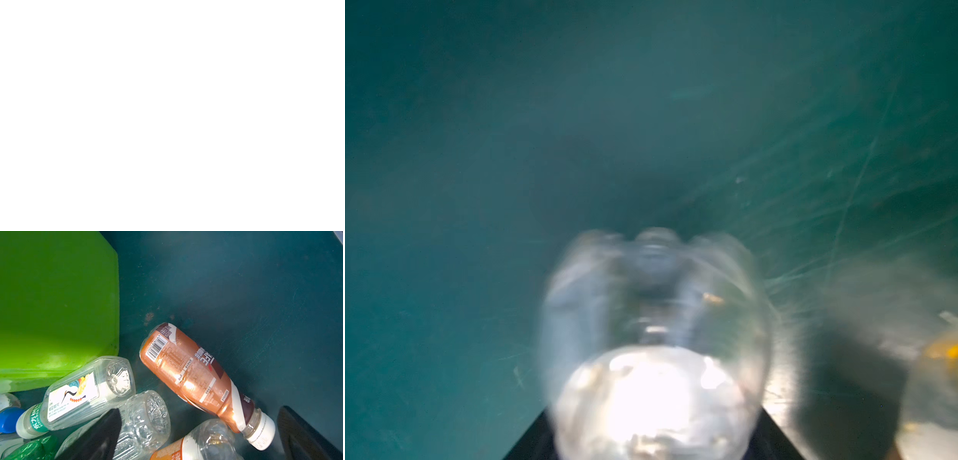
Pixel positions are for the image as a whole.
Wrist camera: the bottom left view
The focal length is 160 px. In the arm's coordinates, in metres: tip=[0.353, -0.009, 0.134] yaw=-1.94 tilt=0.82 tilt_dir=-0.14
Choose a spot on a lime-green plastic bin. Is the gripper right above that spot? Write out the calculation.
Lime-green plastic bin: at (39, 292)
Going straight down, the gripper lands at: (209, 401)
Offset right in the image ≈ -0.148 m
Offset up in the image ≈ 0.095 m
Image right, in the arm's axes = (cos(yaw), sin(yaw)) = (cos(-1.94), sin(-1.94)) = (-0.361, -0.933)
Image up, in the arm's axes = (-sin(yaw), cos(yaw)) = (0.933, -0.361)
Move = offset right · image right + offset up · image up = -0.148 · (-0.361, -0.933) + 0.095 · (0.933, -0.361) = (0.142, 0.104) m
Goal = tip + move = (0.353, -0.009) + (0.142, 0.104) = (0.495, 0.095) m
Length of the move = √(0.142² + 0.104²) = 0.176 m
Lined up (within 0.02 m)? 0.176 ≥ 0.02, so no
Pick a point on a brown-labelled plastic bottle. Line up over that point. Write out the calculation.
Brown-labelled plastic bottle: at (187, 373)
Going straight down, the gripper lands at: (209, 401)
Offset right in the image ≈ -0.020 m
Offset up in the image ≈ 0.026 m
Image right, in the arm's axes = (cos(yaw), sin(yaw)) = (cos(-1.94), sin(-1.94)) = (-0.361, -0.933)
Image up, in the arm's axes = (-sin(yaw), cos(yaw)) = (0.933, -0.361)
Move = offset right · image right + offset up · image up = -0.020 · (-0.361, -0.933) + 0.026 · (0.933, -0.361) = (0.031, 0.009) m
Goal = tip + move = (0.353, -0.009) + (0.031, 0.009) = (0.384, 0.000) m
Length of the move = √(0.031² + 0.009²) = 0.032 m
Already lined up (within 0.02 m)? 0.032 ≥ 0.02, so no
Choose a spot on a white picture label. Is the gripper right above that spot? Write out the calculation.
White picture label: at (81, 393)
Going straight down, the gripper lands at: (209, 401)
Offset right in the image ≈ -0.146 m
Offset up in the image ≈ 0.007 m
Image right, in the arm's axes = (cos(yaw), sin(yaw)) = (cos(-1.94), sin(-1.94)) = (-0.361, -0.933)
Image up, in the arm's axes = (-sin(yaw), cos(yaw)) = (0.933, -0.361)
Move = offset right · image right + offset up · image up = -0.146 · (-0.361, -0.933) + 0.007 · (0.933, -0.361) = (0.059, 0.134) m
Goal = tip + move = (0.353, -0.009) + (0.059, 0.134) = (0.412, 0.125) m
Length of the move = √(0.059² + 0.134²) = 0.146 m
Lined up (within 0.02 m)? 0.146 ≥ 0.02, so no
